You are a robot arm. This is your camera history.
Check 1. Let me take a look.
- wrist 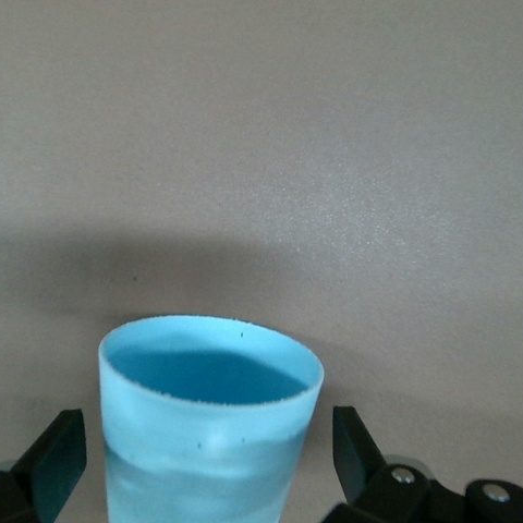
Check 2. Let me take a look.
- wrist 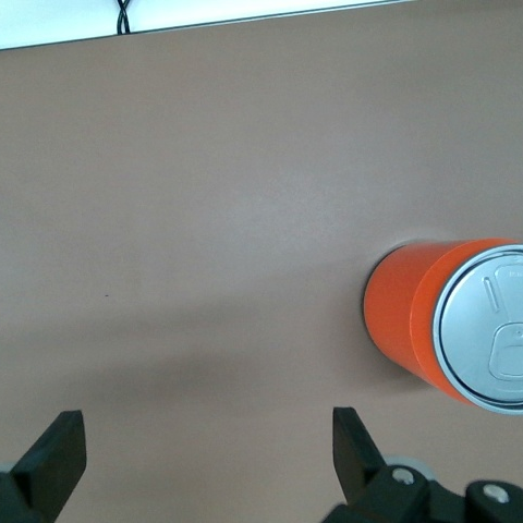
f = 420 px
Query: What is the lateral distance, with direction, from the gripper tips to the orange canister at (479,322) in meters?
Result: right 0.248
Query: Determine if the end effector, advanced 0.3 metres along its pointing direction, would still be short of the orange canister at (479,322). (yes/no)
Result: no
